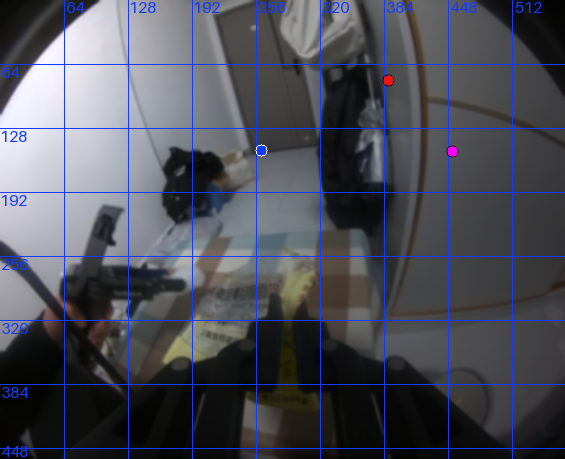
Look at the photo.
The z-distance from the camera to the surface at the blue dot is 252.8 cm.
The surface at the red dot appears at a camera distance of 29.0 cm.
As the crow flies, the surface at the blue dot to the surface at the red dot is 245.8 cm.
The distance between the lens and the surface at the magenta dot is 24.7 cm.
